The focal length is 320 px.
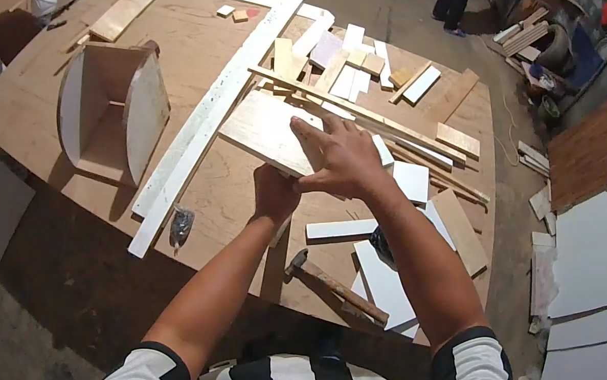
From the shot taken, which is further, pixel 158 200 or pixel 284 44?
pixel 284 44

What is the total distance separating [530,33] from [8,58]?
4714 millimetres

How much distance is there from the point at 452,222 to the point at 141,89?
3.398 ft

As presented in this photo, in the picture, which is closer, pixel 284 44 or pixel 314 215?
pixel 314 215

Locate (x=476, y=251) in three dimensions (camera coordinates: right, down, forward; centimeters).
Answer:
(57.3, 21.8, 91.9)

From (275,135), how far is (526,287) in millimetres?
2056

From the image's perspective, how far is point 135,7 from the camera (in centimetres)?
119.5

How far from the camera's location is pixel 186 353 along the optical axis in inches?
14.05

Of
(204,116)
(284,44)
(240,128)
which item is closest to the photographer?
(240,128)

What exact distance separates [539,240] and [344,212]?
1.836 meters

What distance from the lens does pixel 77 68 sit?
0.726 m

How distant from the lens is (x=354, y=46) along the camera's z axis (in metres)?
1.260

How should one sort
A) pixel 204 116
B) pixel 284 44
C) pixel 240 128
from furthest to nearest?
pixel 284 44
pixel 204 116
pixel 240 128

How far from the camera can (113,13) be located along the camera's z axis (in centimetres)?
112.8

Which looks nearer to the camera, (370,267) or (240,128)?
(240,128)

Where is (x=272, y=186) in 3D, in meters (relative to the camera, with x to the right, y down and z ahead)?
(-0.050, -0.005, 0.503)

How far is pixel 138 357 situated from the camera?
0.975ft

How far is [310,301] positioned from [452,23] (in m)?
3.121

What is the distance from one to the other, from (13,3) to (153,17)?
1.034m

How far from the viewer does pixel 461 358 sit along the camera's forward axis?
29.4 centimetres

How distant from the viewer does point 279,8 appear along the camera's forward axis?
131.7 cm

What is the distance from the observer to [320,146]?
1.498ft

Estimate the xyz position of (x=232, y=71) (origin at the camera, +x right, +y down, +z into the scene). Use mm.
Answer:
(-272, -449, 1120)
